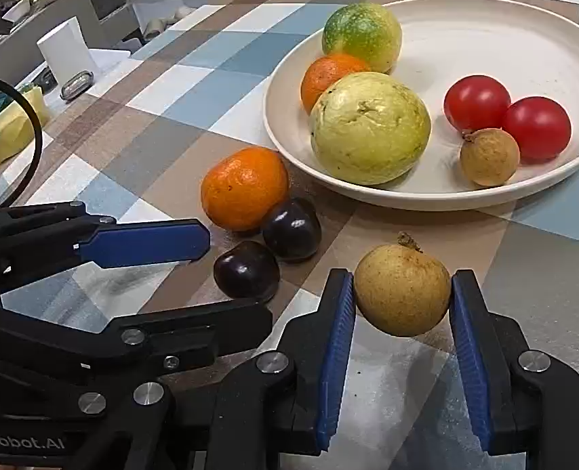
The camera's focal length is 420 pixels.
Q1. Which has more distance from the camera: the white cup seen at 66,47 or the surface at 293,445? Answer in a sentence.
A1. It's the white cup seen at 66,47.

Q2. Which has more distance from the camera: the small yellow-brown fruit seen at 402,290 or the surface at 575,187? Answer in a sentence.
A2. It's the surface at 575,187.

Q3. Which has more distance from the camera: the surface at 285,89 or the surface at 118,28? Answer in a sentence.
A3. It's the surface at 118,28.

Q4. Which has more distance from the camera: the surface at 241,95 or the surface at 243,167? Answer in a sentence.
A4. It's the surface at 241,95.

